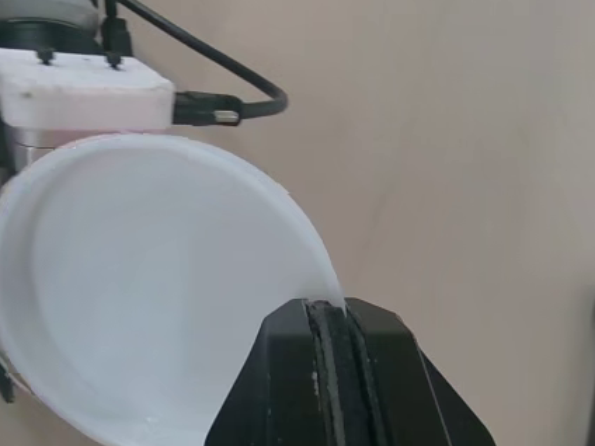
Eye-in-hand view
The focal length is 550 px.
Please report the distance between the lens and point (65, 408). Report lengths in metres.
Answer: It's roughly 0.112 metres from the lens.
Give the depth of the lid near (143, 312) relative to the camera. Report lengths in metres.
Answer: About 0.116 metres.
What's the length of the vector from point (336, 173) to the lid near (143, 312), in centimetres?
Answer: 22.8 centimetres or so.
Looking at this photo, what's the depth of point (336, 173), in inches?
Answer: I'd estimate 13.1 inches.
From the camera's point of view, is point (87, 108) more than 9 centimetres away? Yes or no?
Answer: Yes.
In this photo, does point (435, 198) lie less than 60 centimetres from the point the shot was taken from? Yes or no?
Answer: Yes.
